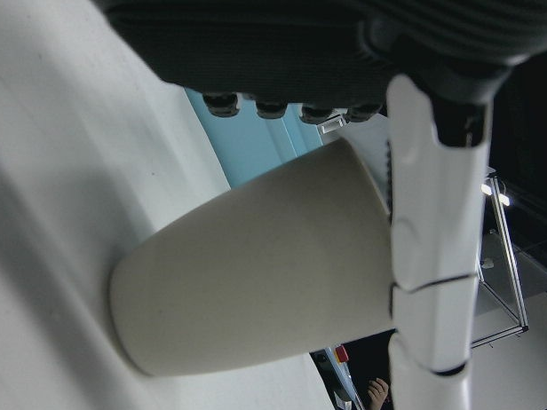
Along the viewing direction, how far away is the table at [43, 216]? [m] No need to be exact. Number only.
0.14
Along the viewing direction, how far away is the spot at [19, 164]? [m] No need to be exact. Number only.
0.14
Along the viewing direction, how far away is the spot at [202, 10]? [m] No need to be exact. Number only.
0.07
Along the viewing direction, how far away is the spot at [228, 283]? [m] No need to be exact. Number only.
0.13
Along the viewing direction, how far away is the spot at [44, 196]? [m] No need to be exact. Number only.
0.14
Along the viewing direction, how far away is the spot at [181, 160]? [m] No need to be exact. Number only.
0.33
